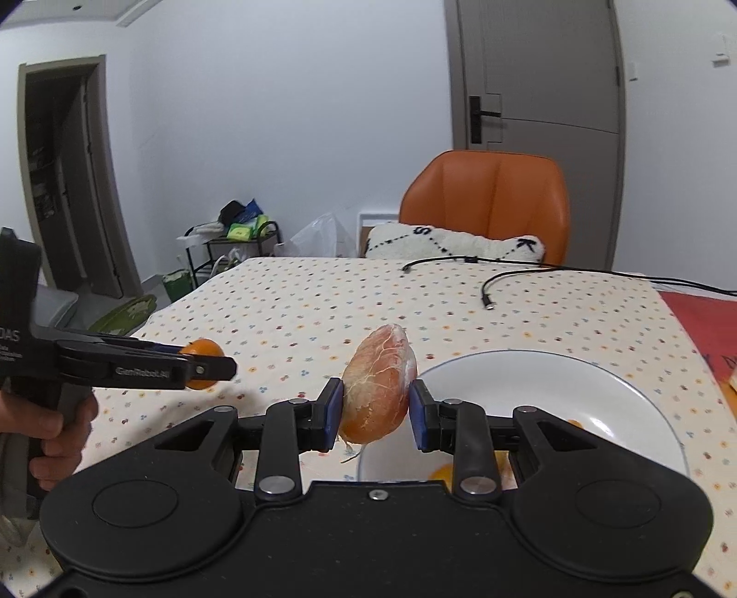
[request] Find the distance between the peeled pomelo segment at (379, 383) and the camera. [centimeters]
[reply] about 13.1 cm
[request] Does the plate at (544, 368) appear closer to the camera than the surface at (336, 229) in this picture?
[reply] yes
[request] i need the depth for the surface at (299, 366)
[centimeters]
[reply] about 31.9 cm
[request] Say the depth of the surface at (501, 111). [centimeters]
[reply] about 136.8 cm
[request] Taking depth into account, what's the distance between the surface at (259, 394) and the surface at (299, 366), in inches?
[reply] about 2.0 in
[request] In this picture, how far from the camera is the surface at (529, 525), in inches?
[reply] about 1.7 in
